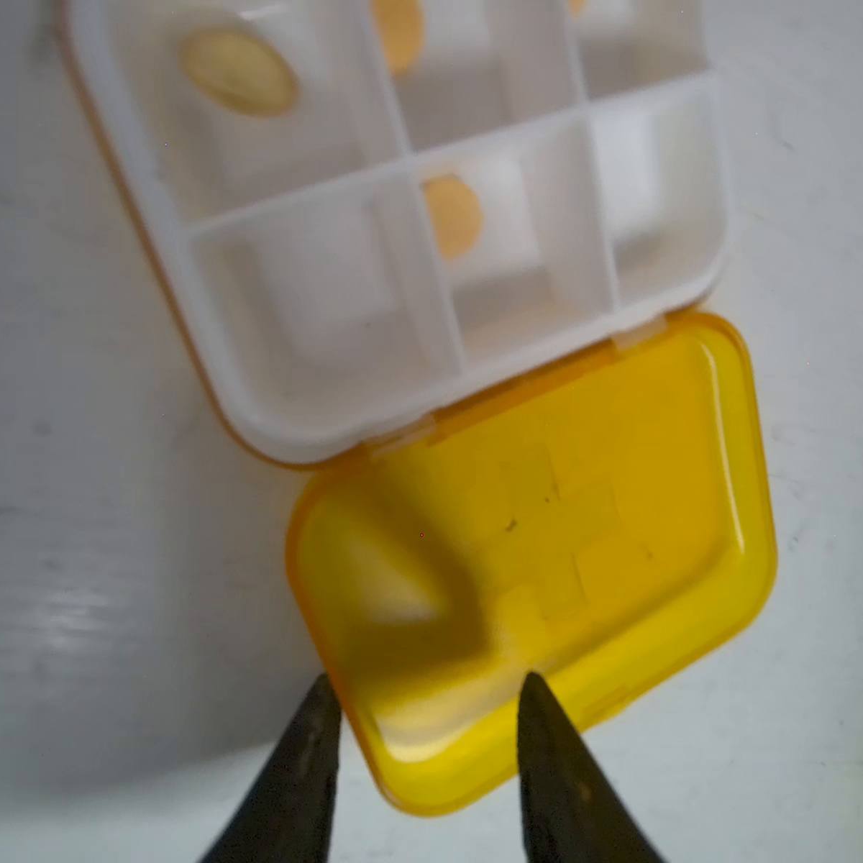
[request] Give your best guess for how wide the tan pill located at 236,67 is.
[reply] Around 0.011m
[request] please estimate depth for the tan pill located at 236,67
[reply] Around 0.072m
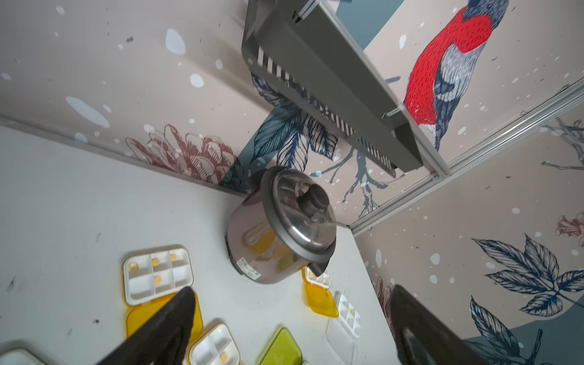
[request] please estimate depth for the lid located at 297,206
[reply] Around 0.374m
